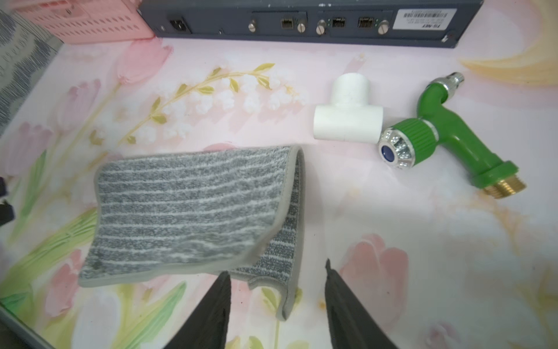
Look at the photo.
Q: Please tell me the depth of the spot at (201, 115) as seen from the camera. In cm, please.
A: I'd estimate 26.8cm.
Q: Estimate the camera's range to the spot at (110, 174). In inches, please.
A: Looks like 9.4in.
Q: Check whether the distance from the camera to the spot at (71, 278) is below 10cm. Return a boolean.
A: False
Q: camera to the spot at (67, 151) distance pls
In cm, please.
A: 31.0cm.
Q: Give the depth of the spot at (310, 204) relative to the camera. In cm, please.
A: 19.8cm from the camera.
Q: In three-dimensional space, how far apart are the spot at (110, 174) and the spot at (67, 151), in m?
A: Straight line: 0.151m.
